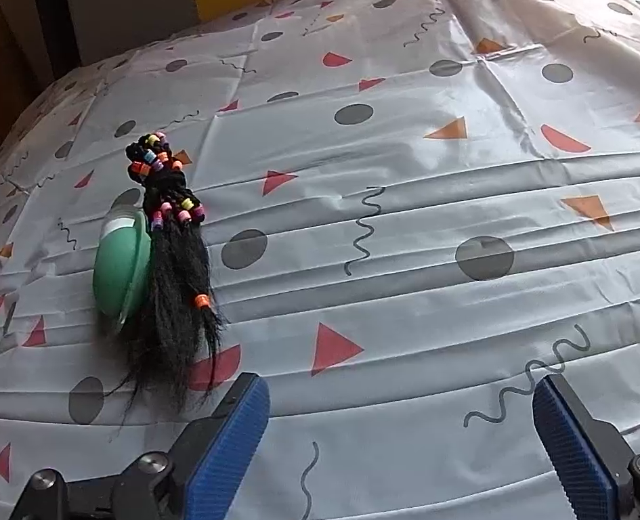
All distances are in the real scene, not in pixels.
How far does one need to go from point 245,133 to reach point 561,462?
12.75 inches

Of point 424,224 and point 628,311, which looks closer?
point 628,311

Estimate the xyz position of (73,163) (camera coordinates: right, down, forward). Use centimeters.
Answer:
(-29.9, -11.2, 42.4)

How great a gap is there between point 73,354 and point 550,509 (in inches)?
10.88

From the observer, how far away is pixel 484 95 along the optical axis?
0.945 ft

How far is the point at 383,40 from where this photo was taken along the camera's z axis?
38.7 centimetres

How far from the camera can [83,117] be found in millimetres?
492

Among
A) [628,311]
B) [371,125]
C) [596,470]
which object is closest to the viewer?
[596,470]

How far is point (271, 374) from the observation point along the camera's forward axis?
7.67 inches

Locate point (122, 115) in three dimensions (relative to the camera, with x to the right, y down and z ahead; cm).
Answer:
(-25.8, -17.9, 46.5)

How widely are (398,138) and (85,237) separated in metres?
0.261

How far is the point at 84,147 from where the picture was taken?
44.6cm

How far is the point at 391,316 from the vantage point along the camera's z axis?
0.646 ft

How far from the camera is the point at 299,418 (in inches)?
6.97

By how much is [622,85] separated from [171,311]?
361 mm

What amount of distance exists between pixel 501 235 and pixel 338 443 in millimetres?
135

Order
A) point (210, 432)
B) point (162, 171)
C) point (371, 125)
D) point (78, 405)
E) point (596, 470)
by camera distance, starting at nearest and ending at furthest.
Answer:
point (596, 470) < point (210, 432) < point (78, 405) < point (162, 171) < point (371, 125)

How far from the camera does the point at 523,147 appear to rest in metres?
0.244

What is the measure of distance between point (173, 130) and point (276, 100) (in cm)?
10.8

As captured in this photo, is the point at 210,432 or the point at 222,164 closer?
the point at 210,432

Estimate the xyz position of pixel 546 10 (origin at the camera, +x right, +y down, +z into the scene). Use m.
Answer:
(0.205, -0.245, 0.303)

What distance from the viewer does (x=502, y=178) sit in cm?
23.2

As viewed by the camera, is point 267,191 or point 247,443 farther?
point 267,191
